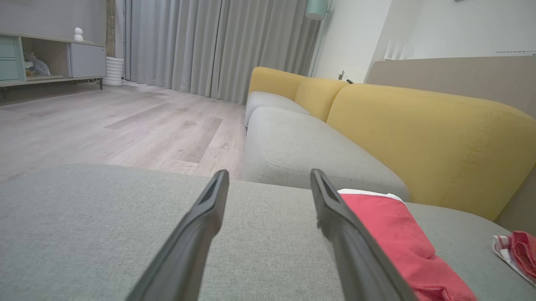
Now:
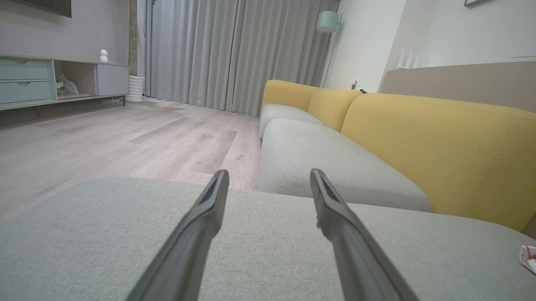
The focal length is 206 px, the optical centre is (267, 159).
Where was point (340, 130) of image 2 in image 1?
[325, 120]
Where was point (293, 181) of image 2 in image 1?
[276, 170]
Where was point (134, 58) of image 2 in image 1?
[111, 38]
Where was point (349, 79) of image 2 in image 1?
[337, 69]
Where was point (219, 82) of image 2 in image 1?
[204, 68]
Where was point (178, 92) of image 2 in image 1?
[160, 76]
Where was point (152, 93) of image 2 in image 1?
[132, 77]
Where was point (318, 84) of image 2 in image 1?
[306, 73]
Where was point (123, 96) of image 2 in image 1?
[100, 79]
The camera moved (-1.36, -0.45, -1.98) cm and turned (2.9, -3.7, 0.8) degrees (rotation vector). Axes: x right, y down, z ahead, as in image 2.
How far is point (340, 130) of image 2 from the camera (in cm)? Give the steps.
In image 1: (325, 120)
Lens distortion: small
With the camera's turn undone = (325, 120) rotated by (-2.9, 3.7, -0.8) degrees = (339, 129)
Parallax in x = 339 − 340 = -1 px, too small to triangulate
Depth ≈ 171.1 cm
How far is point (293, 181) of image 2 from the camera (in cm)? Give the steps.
In image 1: (276, 170)
Lens distortion: small
With the camera's turn undone = (276, 170) rotated by (-2.9, 3.7, -0.8) degrees = (290, 180)
Parallax in x = 290 − 293 = -3 px, too small to triangulate
Depth ≈ 63.8 cm
